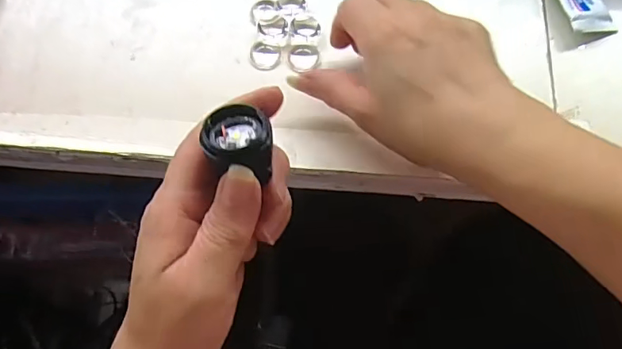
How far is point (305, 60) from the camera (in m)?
0.327
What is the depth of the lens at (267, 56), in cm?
32.7
